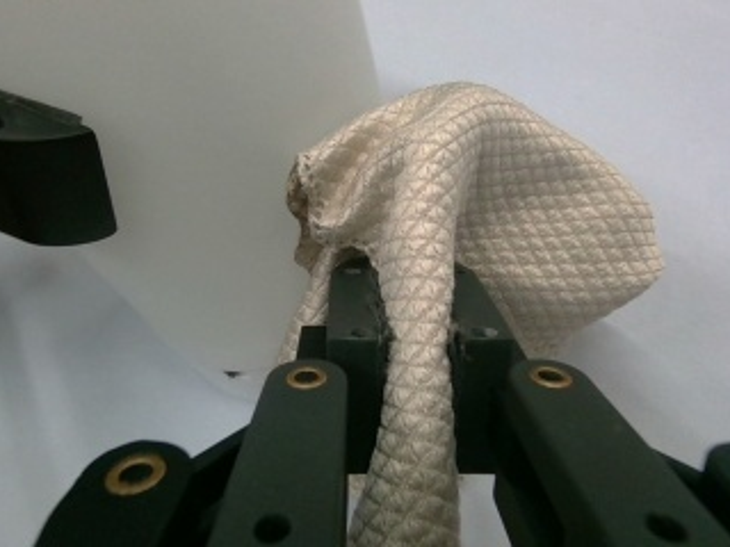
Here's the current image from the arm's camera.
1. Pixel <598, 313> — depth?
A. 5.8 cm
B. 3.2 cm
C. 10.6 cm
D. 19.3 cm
C. 10.6 cm
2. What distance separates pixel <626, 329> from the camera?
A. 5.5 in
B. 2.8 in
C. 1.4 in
A. 5.5 in
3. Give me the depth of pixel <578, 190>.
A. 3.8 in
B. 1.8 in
A. 3.8 in
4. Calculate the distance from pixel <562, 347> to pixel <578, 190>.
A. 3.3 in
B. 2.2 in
B. 2.2 in
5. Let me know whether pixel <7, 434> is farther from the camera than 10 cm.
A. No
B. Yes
B. Yes
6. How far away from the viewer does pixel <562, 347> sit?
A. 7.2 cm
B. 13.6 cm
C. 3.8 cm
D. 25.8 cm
B. 13.6 cm
